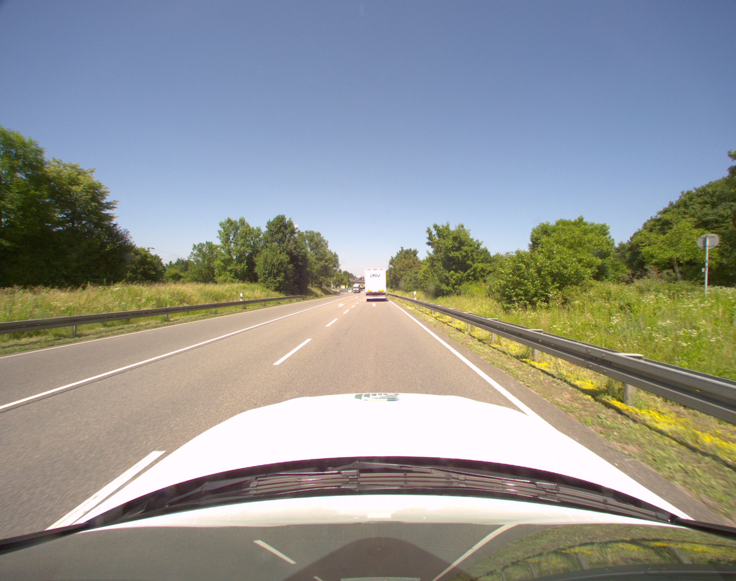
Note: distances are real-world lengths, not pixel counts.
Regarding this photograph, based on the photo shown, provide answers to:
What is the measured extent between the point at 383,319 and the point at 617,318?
28.8 ft

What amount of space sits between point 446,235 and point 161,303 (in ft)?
77.1

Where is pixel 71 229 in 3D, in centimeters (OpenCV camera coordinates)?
(-2416, -468, 2210)

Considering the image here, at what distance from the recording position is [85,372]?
5276 millimetres

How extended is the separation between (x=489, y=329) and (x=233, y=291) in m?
27.0

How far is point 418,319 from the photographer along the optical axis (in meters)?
13.3

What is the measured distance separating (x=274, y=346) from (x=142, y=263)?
7804 cm

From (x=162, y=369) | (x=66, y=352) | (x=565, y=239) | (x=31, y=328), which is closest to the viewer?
(x=162, y=369)

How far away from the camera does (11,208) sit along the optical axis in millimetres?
17170

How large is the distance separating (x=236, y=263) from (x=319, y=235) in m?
25.5

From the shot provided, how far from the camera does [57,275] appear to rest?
66.2 feet

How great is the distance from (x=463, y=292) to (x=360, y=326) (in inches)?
600

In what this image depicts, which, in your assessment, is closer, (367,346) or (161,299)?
(367,346)

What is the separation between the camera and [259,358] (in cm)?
618

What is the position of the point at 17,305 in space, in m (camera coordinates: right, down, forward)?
(-13.68, 0.63, 10.59)

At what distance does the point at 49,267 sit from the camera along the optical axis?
19924mm

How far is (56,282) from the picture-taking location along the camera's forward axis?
20119 mm

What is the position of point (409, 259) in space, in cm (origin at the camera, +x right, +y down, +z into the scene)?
(1027, -829, 7766)

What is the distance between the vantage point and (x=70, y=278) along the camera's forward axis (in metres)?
21.4

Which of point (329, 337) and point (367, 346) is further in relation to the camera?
point (329, 337)

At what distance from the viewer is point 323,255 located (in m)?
69.3

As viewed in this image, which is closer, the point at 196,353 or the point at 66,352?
the point at 196,353

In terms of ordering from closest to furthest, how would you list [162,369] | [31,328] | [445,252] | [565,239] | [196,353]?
1. [162,369]
2. [196,353]
3. [31,328]
4. [565,239]
5. [445,252]
